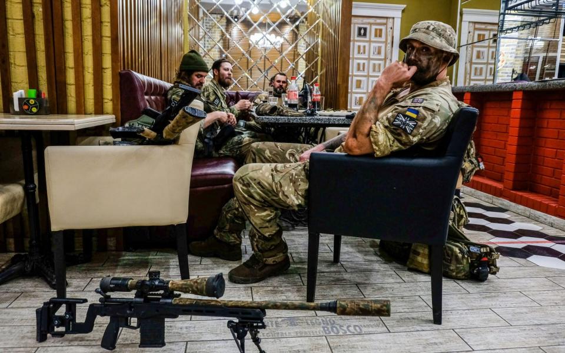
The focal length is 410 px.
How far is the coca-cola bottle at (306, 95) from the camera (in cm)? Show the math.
Endpoints: (305, 79), (301, 107)
Actual span ≈ 21.0 cm
Apparent span = √((305 − 301)² + (107 − 79)²) = 28 px
Depth = focal length × actual span ÷ apparent span = 410 × 21.0 ÷ 28 = 307.5 cm
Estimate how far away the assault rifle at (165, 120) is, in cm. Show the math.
Endpoints: (115, 144), (199, 89)
Actual span ≈ 36.1 cm
Apparent span = √((199 − 115)² + (144 − 89)²) = 100 px
Depth = focal length × actual span ÷ apparent span = 410 × 36.1 ÷ 100 = 148.0 cm
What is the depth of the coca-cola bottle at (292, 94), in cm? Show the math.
Endpoints: (293, 76), (292, 108)
Actual span ≈ 20.8 cm
Apparent span = √((293 − 292)² + (108 − 76)²) = 32 px
Depth = focal length × actual span ÷ apparent span = 410 × 20.8 ÷ 32 = 266.5 cm
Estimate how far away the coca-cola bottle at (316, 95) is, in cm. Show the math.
Endpoints: (318, 83), (316, 111)
Actual span ≈ 18.8 cm
Apparent span = √((318 − 316)² + (111 − 83)²) = 28 px
Depth = focal length × actual span ÷ apparent span = 410 × 18.8 ÷ 28 = 275.3 cm
